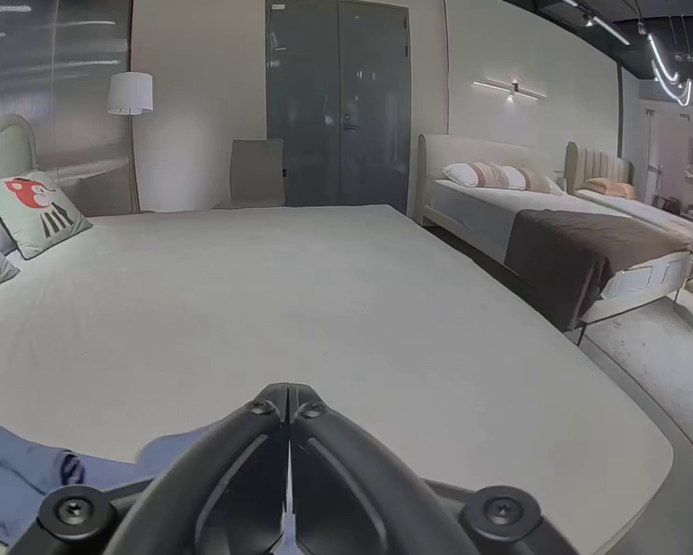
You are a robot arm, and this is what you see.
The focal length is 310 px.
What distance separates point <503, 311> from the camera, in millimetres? 603mm.
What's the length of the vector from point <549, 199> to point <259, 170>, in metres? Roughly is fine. It's about 2.42m.
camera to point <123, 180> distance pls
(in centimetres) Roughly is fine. That's 217cm.
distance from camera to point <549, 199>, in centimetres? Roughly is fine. Close to 228cm.
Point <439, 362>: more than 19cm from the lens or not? Yep
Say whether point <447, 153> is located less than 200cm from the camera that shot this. Nope
